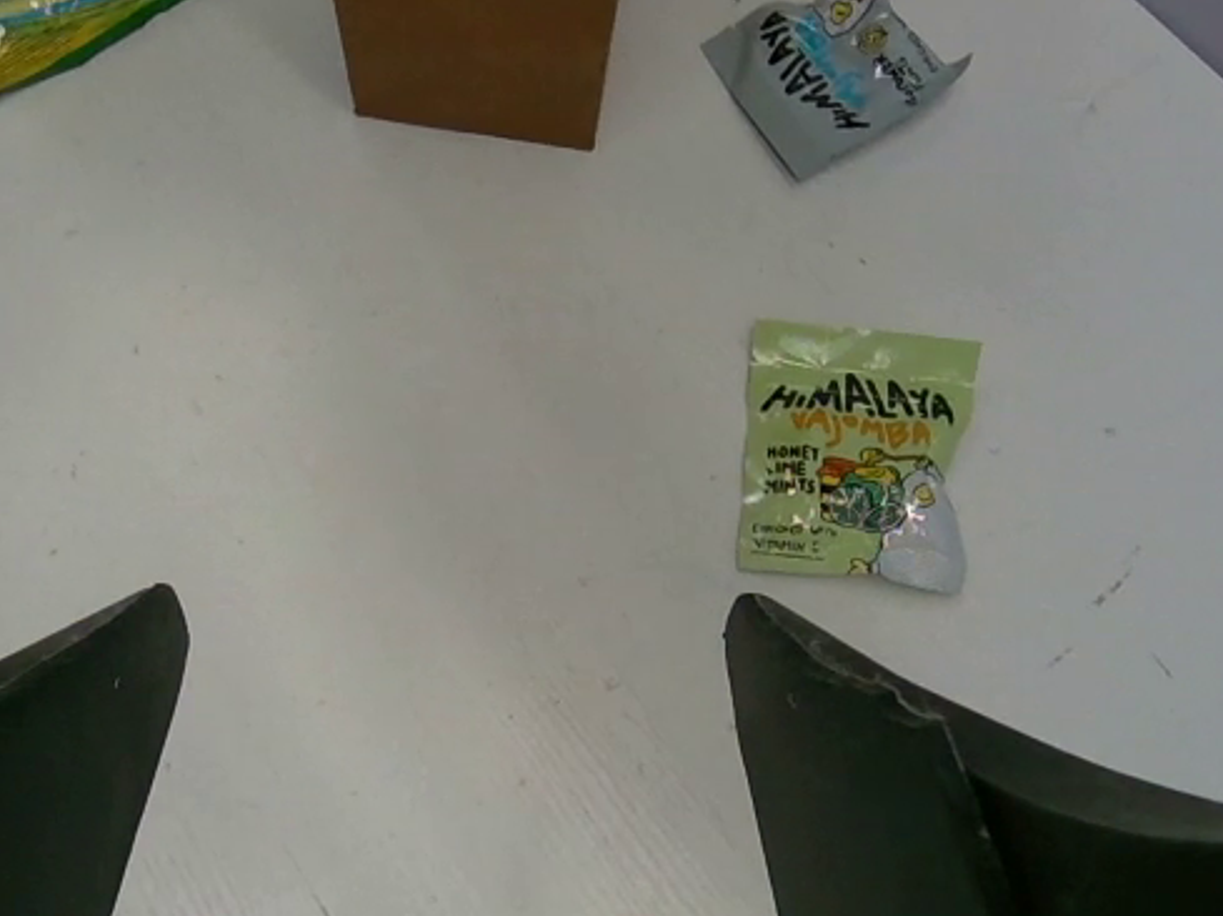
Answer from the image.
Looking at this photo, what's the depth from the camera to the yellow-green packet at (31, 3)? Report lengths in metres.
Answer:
0.435 metres
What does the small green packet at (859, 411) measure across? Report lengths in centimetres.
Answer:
7.8 centimetres
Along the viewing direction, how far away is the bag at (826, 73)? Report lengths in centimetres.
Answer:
44.3 centimetres
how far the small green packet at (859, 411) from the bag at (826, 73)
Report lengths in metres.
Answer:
0.167 metres
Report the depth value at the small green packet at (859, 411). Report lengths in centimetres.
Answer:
39.3 centimetres
